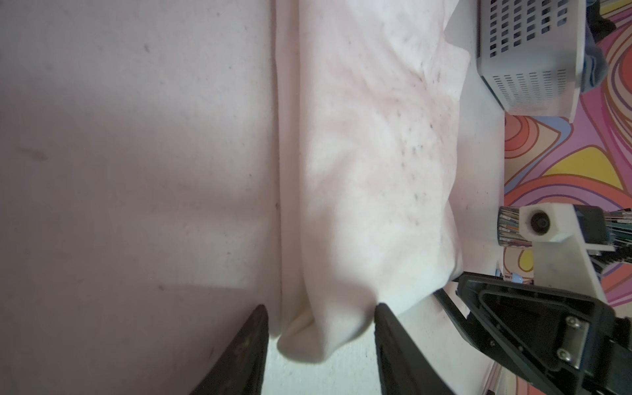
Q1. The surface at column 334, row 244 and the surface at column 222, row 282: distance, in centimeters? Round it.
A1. around 5 cm

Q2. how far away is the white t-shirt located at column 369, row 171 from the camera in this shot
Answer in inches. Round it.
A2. around 4 in

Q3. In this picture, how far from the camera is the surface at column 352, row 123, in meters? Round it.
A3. around 0.09 m

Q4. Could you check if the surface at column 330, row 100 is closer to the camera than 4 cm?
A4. no

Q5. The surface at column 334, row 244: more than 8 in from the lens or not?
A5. no

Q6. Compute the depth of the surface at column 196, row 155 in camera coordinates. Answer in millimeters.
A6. around 78 mm

